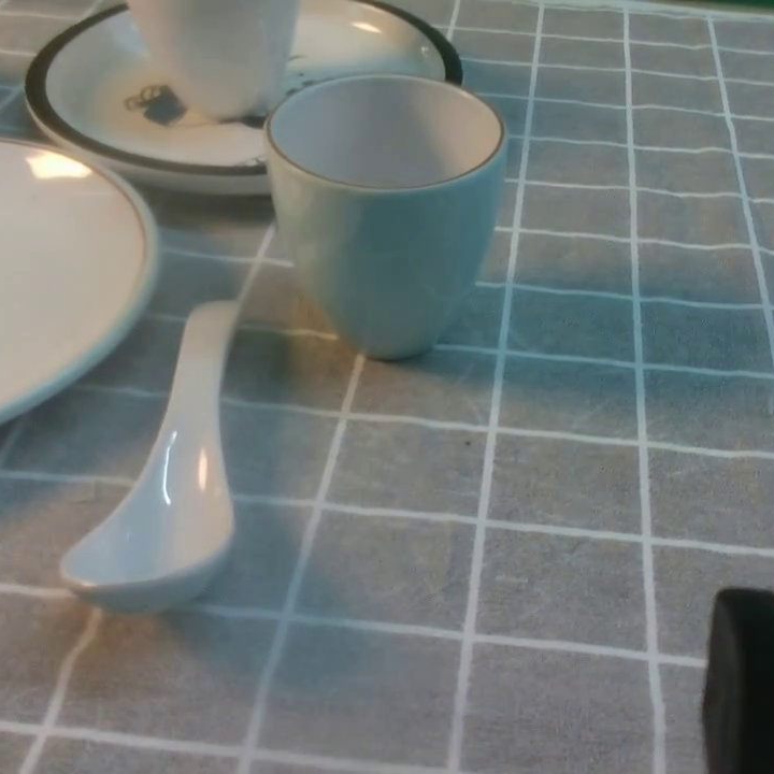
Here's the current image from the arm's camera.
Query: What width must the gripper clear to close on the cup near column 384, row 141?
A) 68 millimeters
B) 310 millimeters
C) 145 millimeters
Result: A)
